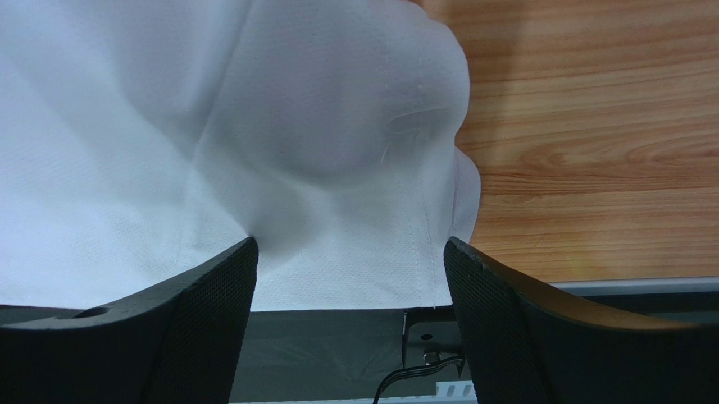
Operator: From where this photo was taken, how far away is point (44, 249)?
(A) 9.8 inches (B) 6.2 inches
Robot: B
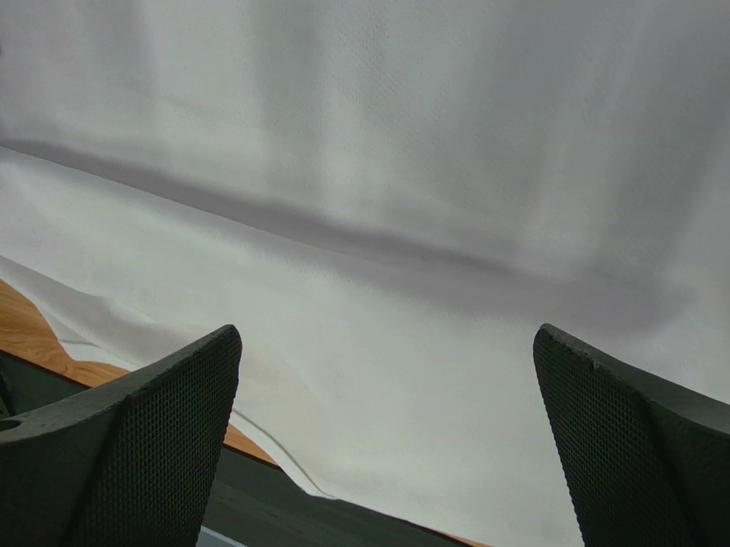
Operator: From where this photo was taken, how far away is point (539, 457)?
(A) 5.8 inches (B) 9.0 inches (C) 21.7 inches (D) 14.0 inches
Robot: B
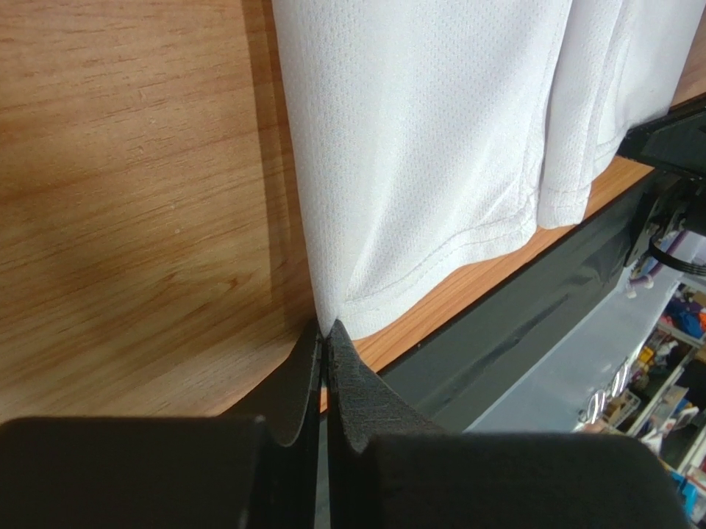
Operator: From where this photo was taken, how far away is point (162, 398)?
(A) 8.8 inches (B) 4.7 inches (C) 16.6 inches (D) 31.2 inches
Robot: B
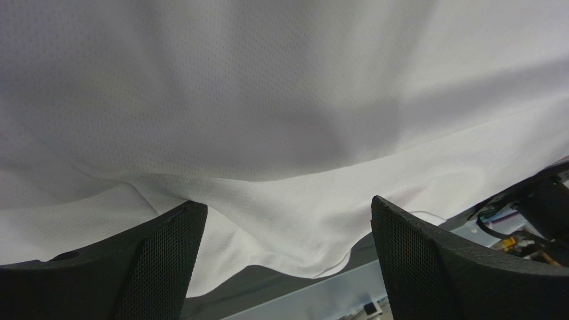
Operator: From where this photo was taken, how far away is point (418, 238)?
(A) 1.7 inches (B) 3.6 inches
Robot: B
